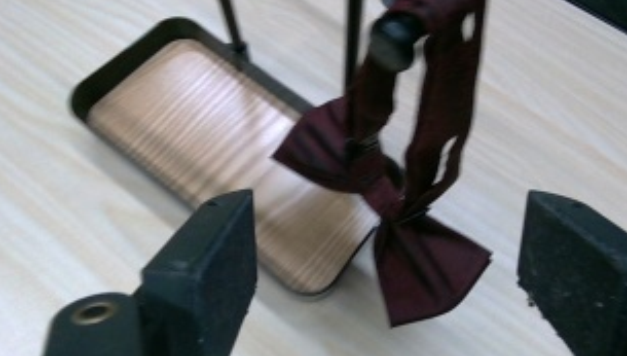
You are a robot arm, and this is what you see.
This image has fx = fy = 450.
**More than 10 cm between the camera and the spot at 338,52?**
Yes.

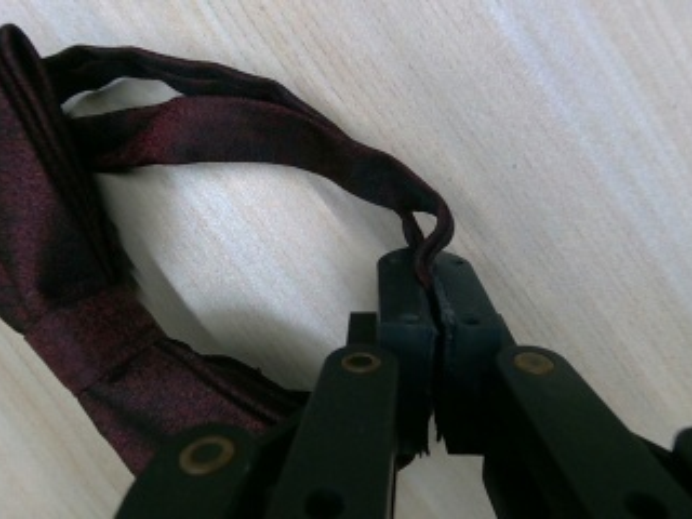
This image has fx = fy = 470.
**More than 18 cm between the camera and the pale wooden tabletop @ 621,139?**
No.

